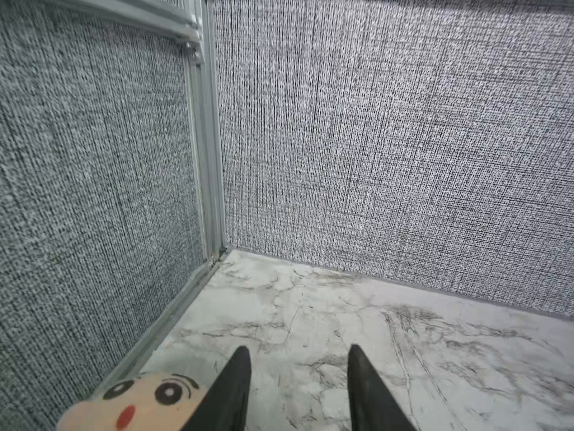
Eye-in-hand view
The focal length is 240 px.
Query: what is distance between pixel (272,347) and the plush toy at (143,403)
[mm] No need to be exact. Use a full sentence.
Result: Going straight from pixel (272,347) to the plush toy at (143,403) covers 184 millimeters.
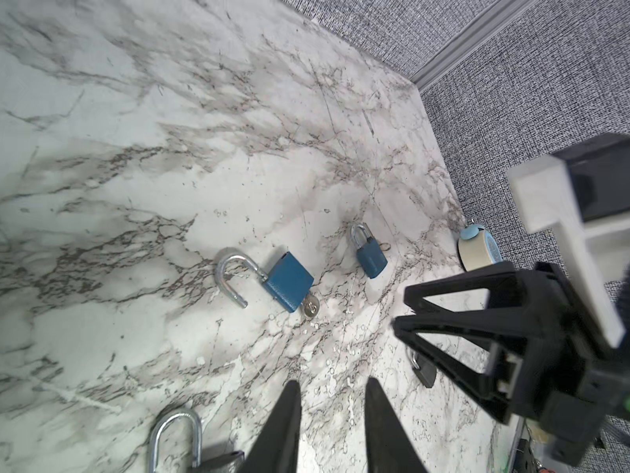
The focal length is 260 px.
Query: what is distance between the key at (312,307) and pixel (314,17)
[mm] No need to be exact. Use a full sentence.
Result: Going straight from the key at (312,307) to pixel (314,17) covers 444 millimeters.
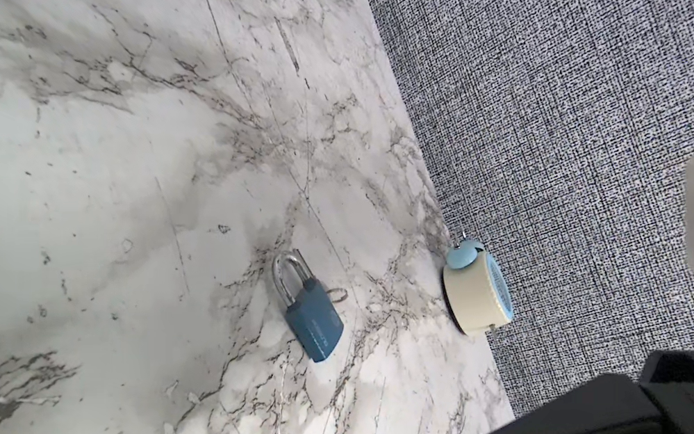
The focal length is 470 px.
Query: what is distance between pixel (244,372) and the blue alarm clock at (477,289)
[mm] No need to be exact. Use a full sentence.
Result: Going straight from pixel (244,372) to the blue alarm clock at (477,289) covers 350 millimeters.
